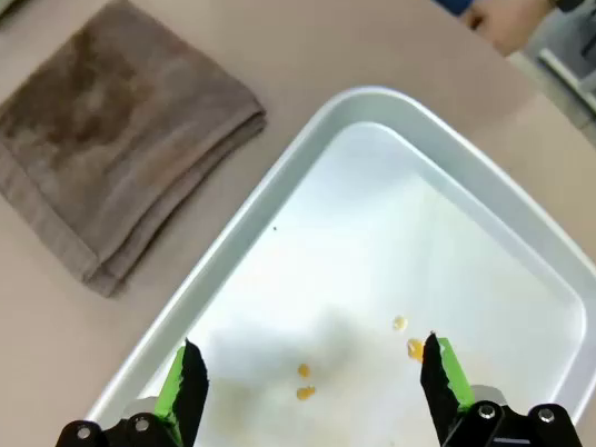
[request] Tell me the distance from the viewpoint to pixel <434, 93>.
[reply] The depth of pixel <434, 93> is 29.1 cm.
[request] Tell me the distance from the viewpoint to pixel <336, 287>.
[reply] The depth of pixel <336, 287> is 25.1 cm.
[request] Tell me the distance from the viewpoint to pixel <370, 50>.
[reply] The depth of pixel <370, 50> is 29.0 cm.
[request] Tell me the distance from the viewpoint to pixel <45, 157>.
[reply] The depth of pixel <45, 157> is 23.0 cm.
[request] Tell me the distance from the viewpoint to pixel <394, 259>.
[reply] The depth of pixel <394, 259> is 26.0 cm.
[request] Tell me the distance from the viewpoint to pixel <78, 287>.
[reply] The depth of pixel <78, 287> is 23.1 cm.
